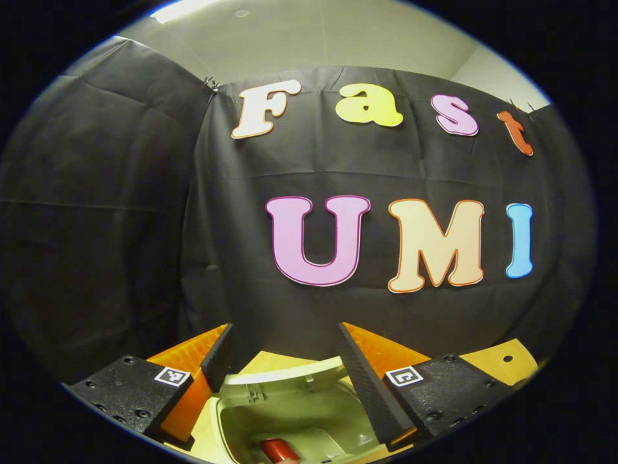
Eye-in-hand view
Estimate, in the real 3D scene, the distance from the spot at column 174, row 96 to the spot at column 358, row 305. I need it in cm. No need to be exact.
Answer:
Looks like 103 cm.
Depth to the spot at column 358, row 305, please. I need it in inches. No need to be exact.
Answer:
It's about 22 in away.
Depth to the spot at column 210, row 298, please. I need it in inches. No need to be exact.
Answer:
Roughly 27 in.
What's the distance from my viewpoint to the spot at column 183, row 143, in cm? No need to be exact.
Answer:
I'd say 59 cm.
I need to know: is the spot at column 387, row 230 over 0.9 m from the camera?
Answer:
No
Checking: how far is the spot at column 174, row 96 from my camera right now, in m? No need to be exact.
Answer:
Maybe 0.45 m.
